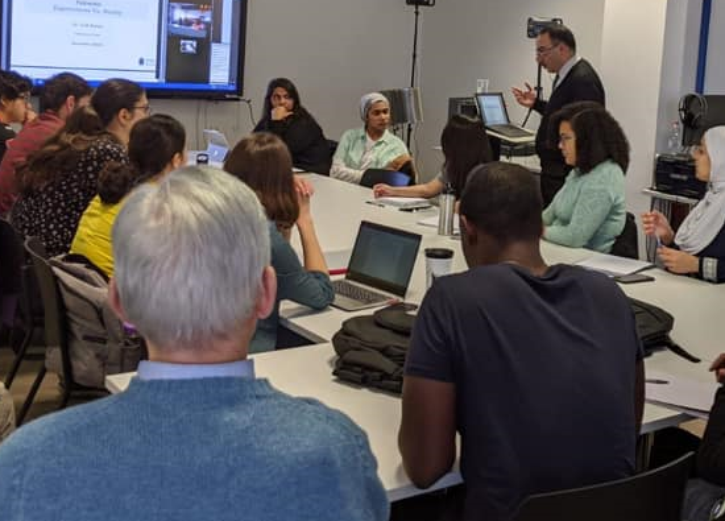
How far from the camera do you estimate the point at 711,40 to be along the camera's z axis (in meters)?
6.27

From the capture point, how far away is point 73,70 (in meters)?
7.05

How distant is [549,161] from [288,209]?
2569mm

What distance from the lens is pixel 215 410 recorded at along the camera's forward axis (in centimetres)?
114

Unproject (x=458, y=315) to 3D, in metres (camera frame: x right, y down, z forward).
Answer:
(0.17, 0.10, 1.90)

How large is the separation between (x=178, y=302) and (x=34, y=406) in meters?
3.26

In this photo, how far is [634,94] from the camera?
6210mm

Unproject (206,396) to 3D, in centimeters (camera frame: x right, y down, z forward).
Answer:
(-17, 15, 114)

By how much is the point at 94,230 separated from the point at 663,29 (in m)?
3.80

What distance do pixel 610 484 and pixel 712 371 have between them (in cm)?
101

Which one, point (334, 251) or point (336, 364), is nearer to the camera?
point (336, 364)

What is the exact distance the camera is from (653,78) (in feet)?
20.0

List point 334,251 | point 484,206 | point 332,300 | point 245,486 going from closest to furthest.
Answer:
point 245,486 < point 484,206 < point 332,300 < point 334,251

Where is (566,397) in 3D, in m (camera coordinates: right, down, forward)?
(0.37, 0.25, 1.89)

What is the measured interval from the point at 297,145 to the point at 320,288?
3.33m

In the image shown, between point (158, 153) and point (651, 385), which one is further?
point (158, 153)

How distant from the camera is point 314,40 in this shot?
26.6 ft

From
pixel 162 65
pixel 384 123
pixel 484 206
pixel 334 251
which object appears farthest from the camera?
pixel 162 65

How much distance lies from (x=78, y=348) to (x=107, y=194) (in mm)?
516

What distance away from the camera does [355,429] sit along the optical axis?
4.08 feet

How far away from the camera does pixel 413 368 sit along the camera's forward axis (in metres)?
1.94

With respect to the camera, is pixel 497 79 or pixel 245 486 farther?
pixel 497 79

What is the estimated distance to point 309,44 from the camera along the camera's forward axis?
808 centimetres
